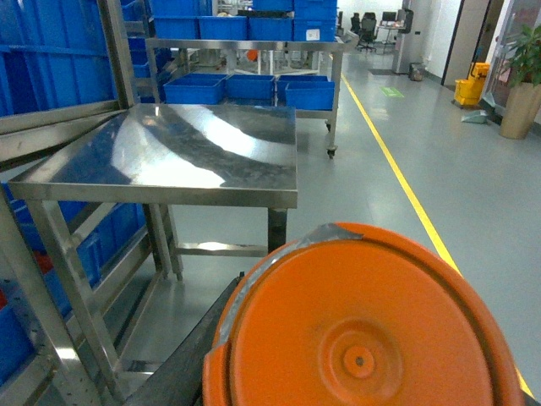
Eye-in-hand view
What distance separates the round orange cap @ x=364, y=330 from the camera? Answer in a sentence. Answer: I'd say 7.6cm.
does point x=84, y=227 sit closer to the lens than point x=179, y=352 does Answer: no
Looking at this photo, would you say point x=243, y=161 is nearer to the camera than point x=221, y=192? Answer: no
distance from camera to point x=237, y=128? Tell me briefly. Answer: About 95.6cm from the camera.
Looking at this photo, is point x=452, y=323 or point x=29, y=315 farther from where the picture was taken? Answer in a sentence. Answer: Point x=29, y=315 lies farther out.
